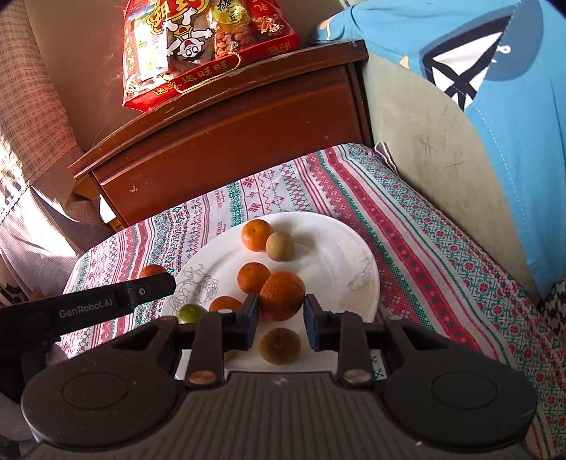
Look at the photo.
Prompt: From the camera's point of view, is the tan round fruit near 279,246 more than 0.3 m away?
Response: Nope

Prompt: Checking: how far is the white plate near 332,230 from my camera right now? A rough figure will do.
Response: 25 cm

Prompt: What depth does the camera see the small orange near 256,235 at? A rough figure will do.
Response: 26 cm

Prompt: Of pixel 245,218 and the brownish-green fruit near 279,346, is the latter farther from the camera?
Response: Nope

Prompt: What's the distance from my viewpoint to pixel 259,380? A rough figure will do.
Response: 6 cm

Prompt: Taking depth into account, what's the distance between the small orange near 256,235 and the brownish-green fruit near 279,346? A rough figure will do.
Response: 12 cm

